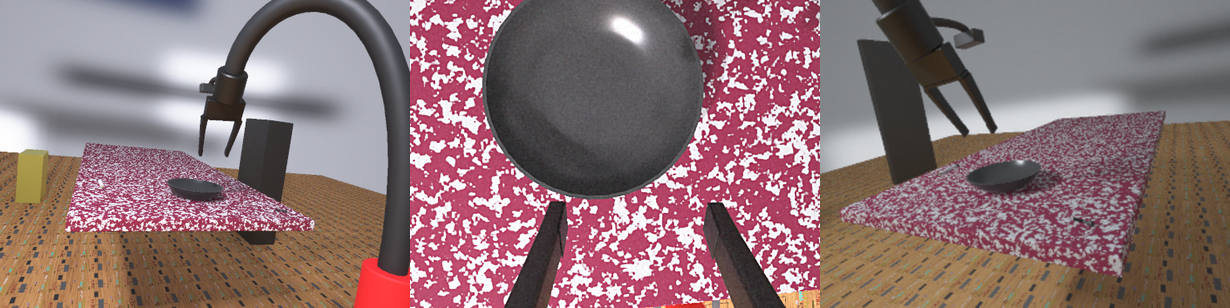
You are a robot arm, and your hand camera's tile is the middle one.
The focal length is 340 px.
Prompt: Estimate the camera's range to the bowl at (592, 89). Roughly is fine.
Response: It's roughly 29 cm from the lens.

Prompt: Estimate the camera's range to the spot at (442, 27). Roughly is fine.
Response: It's roughly 29 cm from the lens.

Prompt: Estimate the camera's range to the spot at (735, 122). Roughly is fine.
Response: It's roughly 31 cm from the lens.

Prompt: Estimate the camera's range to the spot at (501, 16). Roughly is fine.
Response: It's roughly 29 cm from the lens.

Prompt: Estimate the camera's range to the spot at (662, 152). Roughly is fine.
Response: It's roughly 28 cm from the lens.

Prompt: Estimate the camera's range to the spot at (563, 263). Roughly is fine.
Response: It's roughly 30 cm from the lens.

